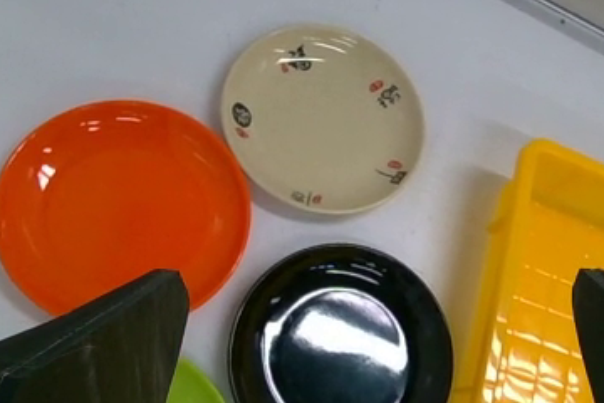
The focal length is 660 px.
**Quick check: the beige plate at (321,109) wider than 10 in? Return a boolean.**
false

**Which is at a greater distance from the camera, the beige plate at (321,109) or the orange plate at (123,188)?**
beige plate

